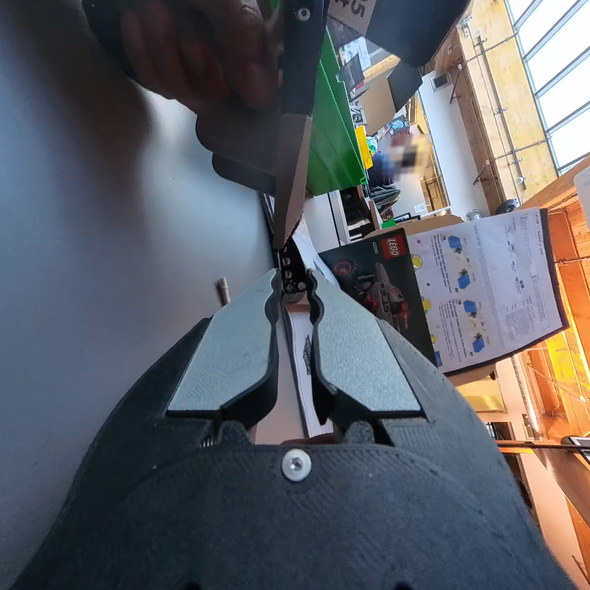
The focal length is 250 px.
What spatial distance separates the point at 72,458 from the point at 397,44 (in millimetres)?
280

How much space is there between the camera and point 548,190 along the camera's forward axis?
3.412 m

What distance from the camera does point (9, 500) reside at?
0.080m

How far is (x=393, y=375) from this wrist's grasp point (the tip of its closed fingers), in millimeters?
93

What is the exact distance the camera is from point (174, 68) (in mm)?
132

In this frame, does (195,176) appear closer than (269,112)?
No

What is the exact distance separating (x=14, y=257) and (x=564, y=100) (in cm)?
802.6

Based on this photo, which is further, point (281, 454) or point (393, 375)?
point (393, 375)

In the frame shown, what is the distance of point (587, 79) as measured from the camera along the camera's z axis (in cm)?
439.4

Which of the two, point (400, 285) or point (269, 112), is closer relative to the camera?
point (269, 112)

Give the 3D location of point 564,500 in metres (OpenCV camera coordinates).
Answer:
(4.726, 3.591, 4.334)

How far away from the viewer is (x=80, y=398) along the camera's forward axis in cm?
10.2

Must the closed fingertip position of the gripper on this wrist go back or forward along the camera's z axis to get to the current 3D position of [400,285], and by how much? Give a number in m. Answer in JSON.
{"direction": "forward", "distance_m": 0.202}

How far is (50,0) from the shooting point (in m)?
0.126

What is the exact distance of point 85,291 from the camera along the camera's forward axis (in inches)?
4.39

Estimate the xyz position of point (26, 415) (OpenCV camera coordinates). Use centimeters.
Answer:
(-9.5, 4.3, 8.7)

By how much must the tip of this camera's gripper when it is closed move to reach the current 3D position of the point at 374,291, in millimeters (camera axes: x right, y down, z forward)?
(119, 9, 217)

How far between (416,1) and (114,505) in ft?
0.800

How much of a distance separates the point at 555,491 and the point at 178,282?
23.740 feet

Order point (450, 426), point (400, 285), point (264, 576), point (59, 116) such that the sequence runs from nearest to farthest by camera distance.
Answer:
point (264, 576), point (450, 426), point (59, 116), point (400, 285)

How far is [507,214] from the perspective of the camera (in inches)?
20.57

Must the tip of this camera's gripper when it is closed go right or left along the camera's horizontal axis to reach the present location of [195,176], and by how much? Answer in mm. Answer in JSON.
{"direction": "left", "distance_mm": 78}

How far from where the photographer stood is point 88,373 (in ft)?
0.347

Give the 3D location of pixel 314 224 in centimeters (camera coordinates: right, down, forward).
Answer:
(3.6, -12.8, 45.1)

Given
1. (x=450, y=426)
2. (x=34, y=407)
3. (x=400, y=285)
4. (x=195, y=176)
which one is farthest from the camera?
(x=400, y=285)

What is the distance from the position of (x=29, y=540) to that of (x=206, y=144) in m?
0.171

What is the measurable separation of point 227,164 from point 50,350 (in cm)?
13.2
